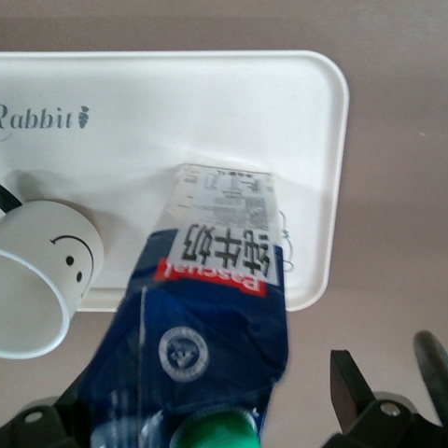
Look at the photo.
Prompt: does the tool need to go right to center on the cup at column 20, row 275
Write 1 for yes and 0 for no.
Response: 0

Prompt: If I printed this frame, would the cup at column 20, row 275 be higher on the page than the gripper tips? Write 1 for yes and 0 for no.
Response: 1.

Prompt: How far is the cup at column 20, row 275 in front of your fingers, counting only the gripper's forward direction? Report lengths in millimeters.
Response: 127 mm along the approach axis.

